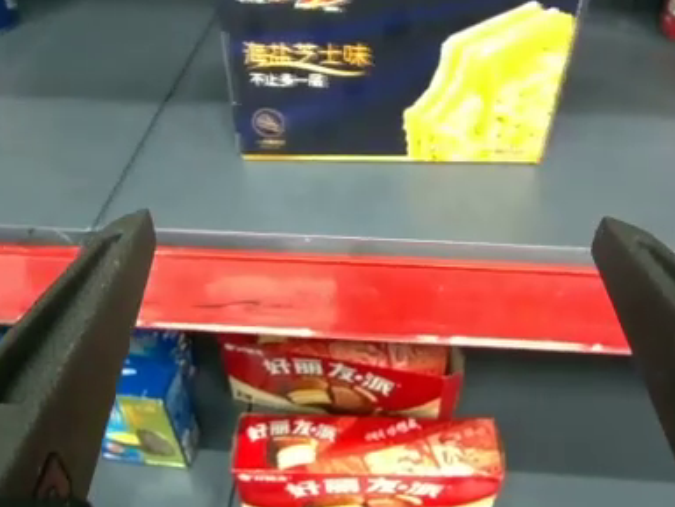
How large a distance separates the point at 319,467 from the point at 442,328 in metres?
0.289

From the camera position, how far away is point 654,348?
102mm

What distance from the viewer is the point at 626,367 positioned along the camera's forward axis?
0.720 meters

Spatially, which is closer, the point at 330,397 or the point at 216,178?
the point at 216,178

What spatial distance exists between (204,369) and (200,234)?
0.457m

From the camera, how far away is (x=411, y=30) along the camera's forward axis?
0.276 m

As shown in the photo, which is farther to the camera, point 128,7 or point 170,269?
point 128,7

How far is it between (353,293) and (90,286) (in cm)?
18.2

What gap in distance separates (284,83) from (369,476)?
0.364 metres

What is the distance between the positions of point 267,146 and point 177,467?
444 mm

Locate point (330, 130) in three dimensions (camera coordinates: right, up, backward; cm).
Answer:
(-0.3, 6.5, -30.7)

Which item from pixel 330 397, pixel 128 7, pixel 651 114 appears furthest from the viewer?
pixel 330 397

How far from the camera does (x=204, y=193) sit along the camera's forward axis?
0.296 metres

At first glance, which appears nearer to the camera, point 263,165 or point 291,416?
point 263,165

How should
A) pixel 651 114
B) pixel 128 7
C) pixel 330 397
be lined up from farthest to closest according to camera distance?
pixel 330 397, pixel 128 7, pixel 651 114

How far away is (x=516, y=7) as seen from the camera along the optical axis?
0.270 metres

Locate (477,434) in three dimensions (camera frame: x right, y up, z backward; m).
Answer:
(0.132, -0.170, -0.537)

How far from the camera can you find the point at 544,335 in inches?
10.71

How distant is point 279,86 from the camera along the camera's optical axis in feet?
0.959

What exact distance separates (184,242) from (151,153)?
7.4 cm

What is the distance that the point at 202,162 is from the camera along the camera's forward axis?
0.316 m

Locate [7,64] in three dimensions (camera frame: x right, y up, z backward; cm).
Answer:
(-23.1, 13.3, -40.0)

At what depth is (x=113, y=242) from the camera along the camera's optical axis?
11.0 centimetres
